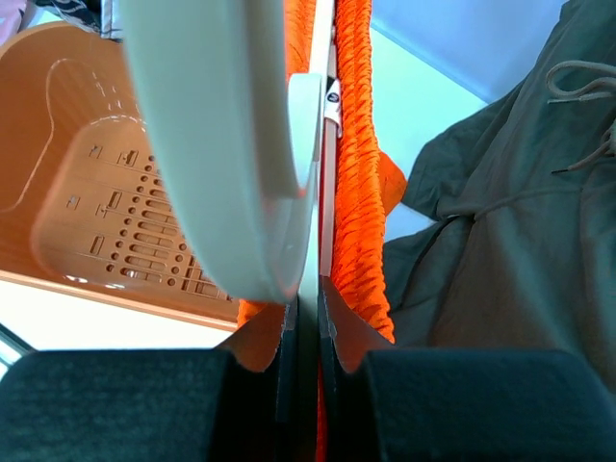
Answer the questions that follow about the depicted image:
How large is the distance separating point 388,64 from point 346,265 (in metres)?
0.595

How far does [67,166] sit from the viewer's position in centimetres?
48.9

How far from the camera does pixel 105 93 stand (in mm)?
495

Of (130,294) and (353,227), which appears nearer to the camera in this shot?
(353,227)

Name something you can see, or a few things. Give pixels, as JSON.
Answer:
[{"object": "hanger", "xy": [213, 144]}]

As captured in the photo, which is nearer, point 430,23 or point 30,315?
point 30,315

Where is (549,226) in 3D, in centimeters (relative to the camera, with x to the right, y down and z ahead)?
(19.3, -0.7, 30.4)

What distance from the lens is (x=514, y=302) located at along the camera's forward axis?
11.07 inches

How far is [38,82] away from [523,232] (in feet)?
1.720

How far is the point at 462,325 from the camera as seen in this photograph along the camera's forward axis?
348 millimetres

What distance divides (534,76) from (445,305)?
259 millimetres

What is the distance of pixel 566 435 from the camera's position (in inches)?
1.16

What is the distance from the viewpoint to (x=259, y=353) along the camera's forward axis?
0.075m

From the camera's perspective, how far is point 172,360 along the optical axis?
3.4 centimetres

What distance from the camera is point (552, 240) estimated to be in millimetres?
290

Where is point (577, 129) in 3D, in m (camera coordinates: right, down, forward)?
(0.235, -0.094, 0.330)

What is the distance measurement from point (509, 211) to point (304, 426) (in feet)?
1.062

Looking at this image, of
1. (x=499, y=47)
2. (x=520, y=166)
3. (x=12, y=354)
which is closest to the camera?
(x=520, y=166)
